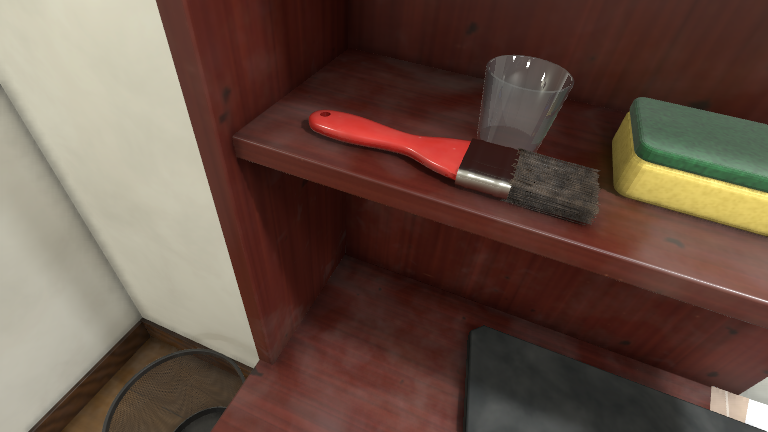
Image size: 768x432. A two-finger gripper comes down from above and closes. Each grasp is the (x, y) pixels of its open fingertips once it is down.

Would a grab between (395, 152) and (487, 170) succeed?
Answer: No

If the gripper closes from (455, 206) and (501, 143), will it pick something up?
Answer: Yes

